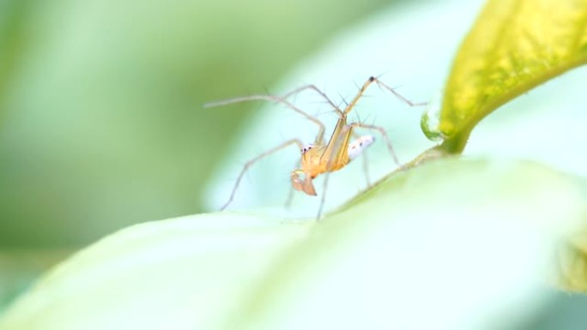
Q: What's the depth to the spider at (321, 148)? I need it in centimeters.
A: 11
